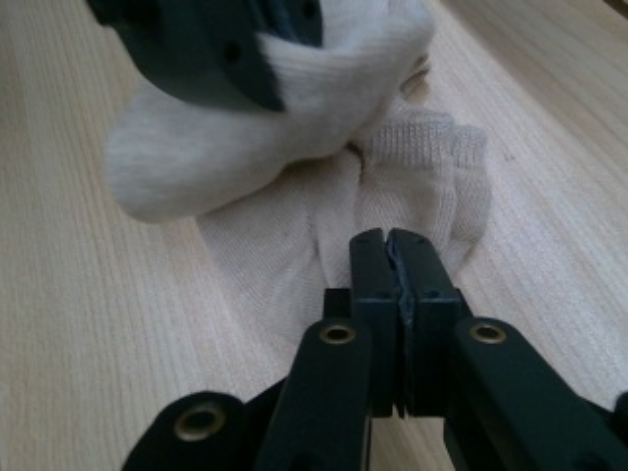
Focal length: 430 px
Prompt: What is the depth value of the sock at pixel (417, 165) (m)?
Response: 0.105

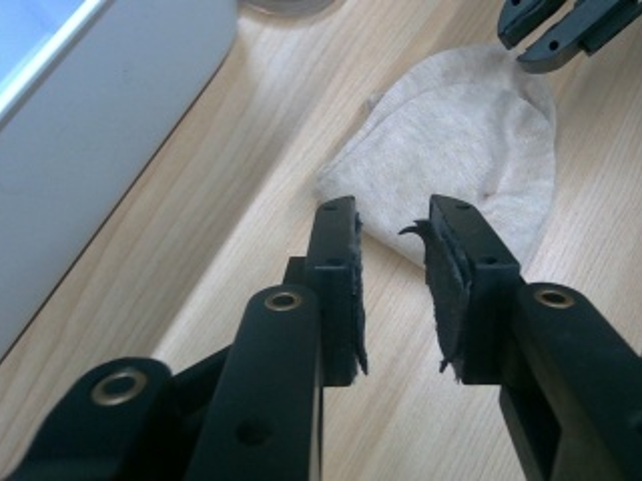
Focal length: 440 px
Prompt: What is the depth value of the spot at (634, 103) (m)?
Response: 0.199

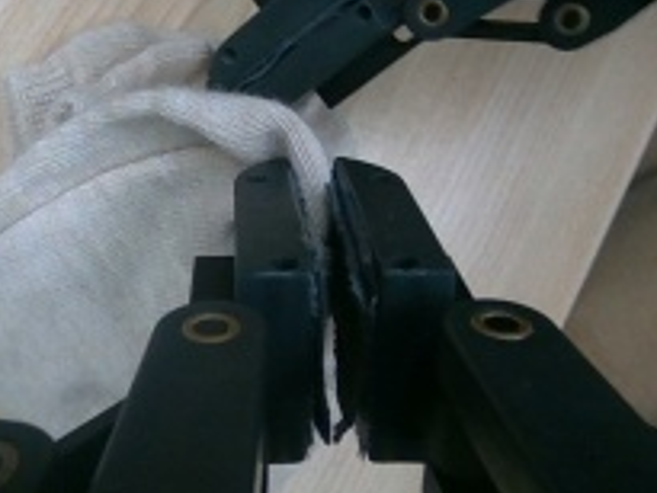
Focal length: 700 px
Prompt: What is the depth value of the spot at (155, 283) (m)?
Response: 0.124

